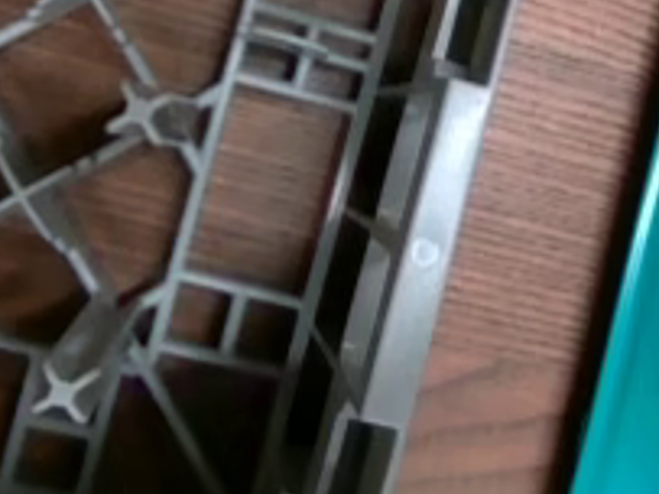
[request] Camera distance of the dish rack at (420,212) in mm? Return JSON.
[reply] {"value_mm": 195}
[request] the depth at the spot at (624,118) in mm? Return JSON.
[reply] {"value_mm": 297}
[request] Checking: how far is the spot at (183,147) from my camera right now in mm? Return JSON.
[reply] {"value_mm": 280}
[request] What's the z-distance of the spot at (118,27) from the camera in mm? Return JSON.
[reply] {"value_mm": 271}
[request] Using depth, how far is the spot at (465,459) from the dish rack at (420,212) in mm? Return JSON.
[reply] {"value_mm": 131}
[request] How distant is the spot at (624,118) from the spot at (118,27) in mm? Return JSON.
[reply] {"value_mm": 142}
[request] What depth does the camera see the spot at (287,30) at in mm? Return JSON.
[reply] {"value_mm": 284}
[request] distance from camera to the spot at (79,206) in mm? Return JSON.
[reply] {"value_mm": 286}
